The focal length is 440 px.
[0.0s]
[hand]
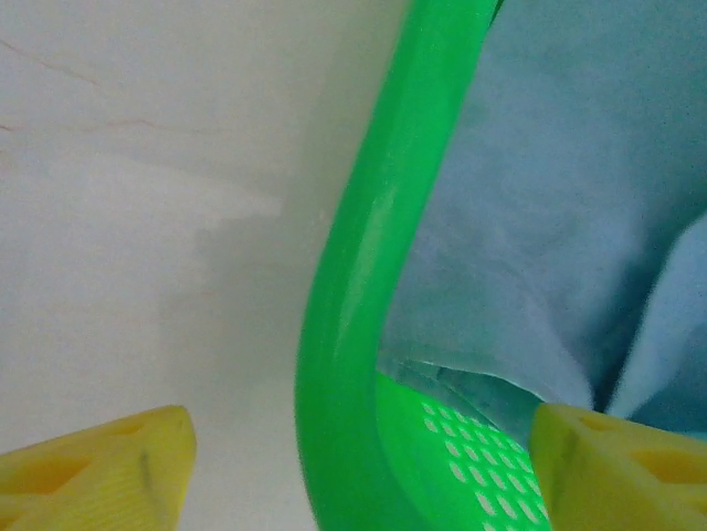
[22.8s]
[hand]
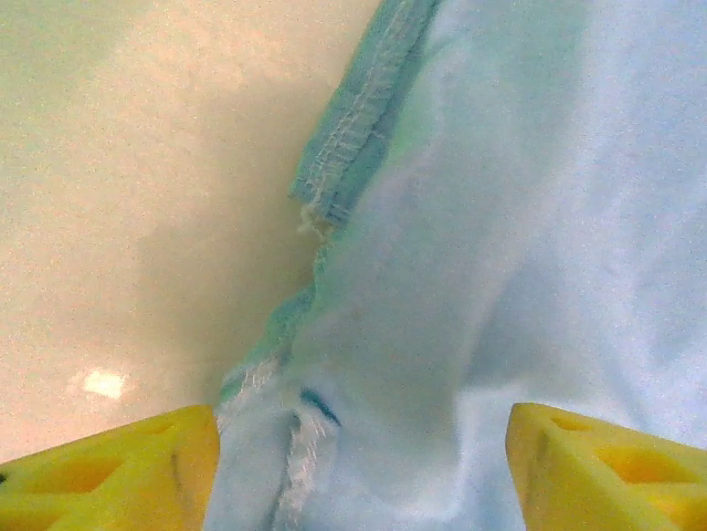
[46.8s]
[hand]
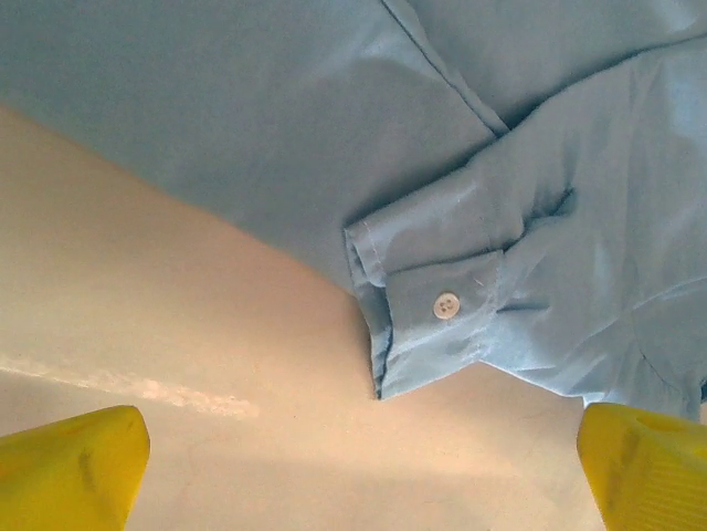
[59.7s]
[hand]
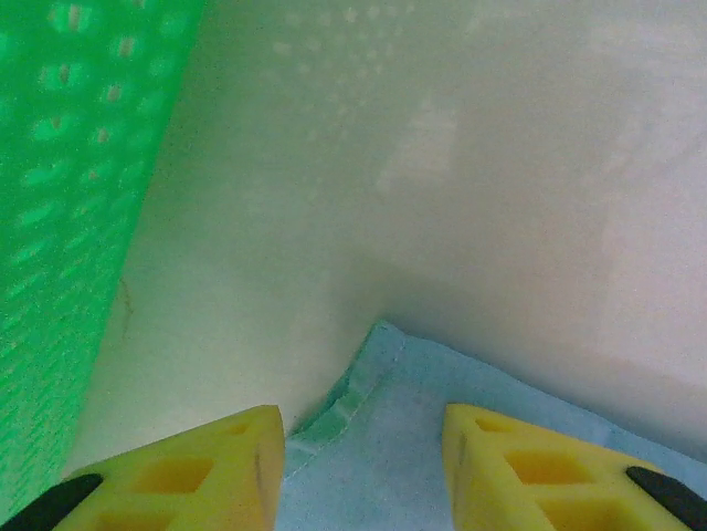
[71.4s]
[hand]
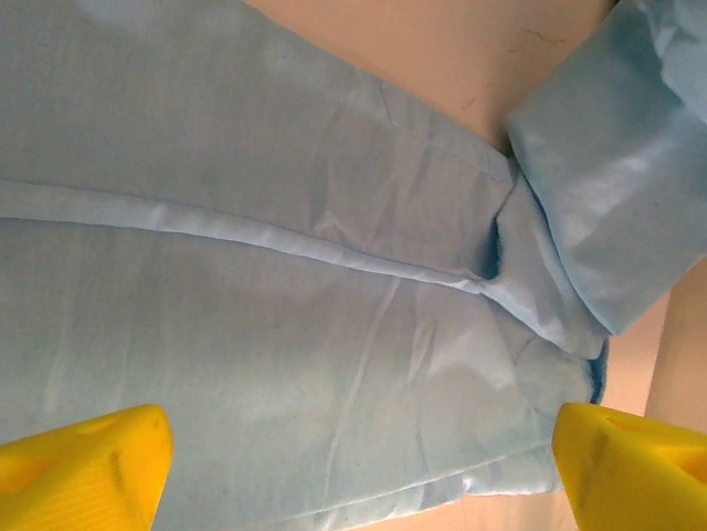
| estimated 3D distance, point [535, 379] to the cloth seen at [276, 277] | 26.4cm |
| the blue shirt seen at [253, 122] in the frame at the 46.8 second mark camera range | 13.6cm |
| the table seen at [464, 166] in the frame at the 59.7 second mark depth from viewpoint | 8.8cm |
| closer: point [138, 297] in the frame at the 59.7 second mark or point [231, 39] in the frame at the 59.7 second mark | point [231, 39] in the frame at the 59.7 second mark |
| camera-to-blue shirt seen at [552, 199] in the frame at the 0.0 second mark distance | 18.4cm |
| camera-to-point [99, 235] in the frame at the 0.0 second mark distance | 15.6cm |
